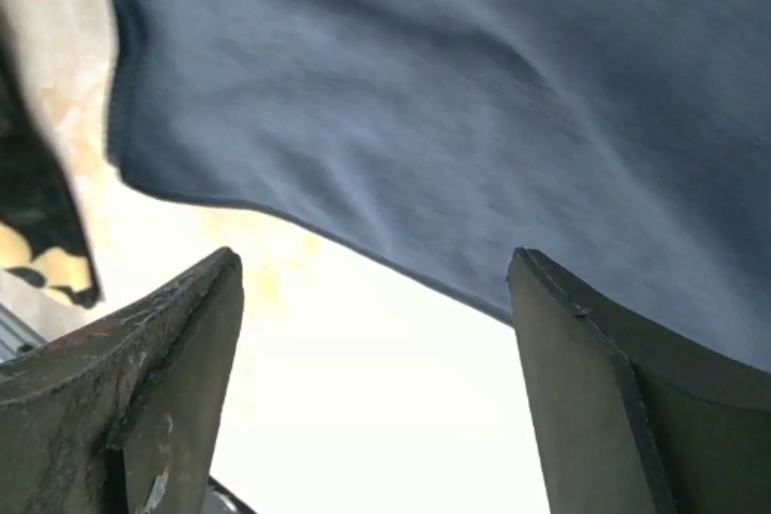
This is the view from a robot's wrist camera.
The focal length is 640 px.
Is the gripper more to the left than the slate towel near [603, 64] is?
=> Yes
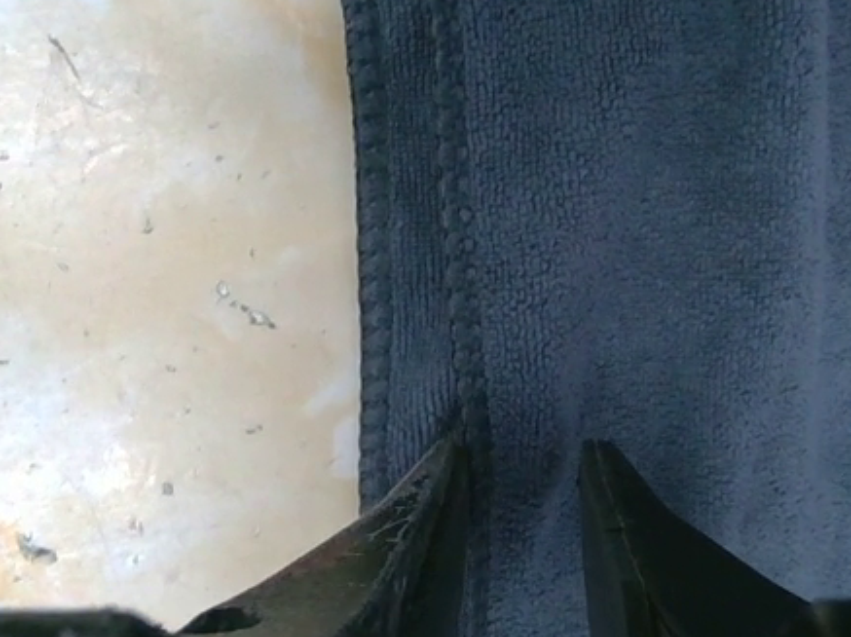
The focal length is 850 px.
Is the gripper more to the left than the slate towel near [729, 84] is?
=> Yes
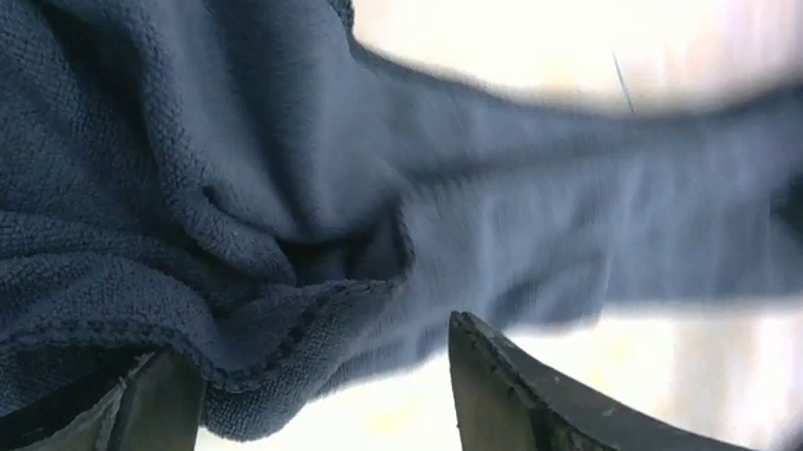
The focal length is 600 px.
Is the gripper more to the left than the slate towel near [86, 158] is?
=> No
